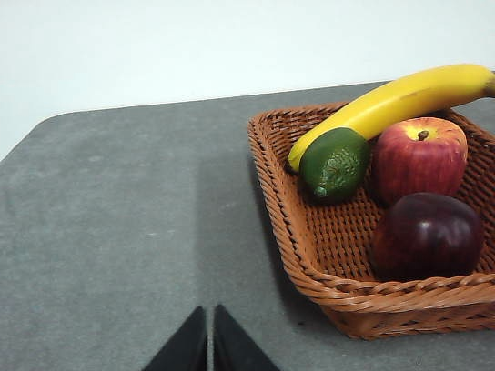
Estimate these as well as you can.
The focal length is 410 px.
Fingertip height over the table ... 12 cm
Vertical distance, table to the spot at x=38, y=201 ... 0 cm
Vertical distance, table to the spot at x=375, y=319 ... 3 cm
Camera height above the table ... 21 cm
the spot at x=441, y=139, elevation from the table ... 8 cm
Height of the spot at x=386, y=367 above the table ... 0 cm
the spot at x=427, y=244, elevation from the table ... 6 cm
